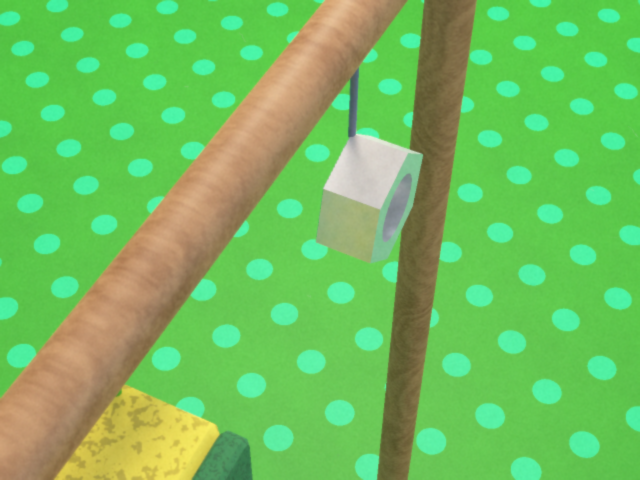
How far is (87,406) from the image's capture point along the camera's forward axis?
199 mm

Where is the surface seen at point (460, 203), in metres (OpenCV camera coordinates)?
(0.110, -0.029, 0.872)

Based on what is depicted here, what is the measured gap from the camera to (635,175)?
89.3cm

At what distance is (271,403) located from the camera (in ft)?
2.48

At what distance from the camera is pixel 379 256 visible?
0.32 meters

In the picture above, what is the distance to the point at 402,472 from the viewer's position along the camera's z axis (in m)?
0.57

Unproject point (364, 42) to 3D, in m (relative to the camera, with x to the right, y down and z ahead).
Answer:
(0.011, -0.047, 0.264)

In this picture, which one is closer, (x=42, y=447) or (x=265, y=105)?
(x=42, y=447)

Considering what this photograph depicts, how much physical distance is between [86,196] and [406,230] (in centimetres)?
49.6

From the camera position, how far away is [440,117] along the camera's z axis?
377 mm

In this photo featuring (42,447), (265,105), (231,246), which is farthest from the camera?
(231,246)

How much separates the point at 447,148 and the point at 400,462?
0.736 feet

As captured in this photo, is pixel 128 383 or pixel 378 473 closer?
pixel 378 473

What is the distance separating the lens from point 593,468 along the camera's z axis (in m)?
0.73

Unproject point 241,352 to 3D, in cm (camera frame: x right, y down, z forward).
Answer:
(-5.5, 7.9, 78.1)

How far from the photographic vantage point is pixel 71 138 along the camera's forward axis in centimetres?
91.4

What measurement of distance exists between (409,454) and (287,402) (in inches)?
8.08

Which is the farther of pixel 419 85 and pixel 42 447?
pixel 419 85

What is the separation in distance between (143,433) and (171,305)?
0.03 metres

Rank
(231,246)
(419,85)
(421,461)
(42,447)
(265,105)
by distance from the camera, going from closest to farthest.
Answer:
(42,447) < (265,105) < (419,85) < (421,461) < (231,246)

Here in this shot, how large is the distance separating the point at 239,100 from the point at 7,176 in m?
0.20

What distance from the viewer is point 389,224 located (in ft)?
1.06

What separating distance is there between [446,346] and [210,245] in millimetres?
578
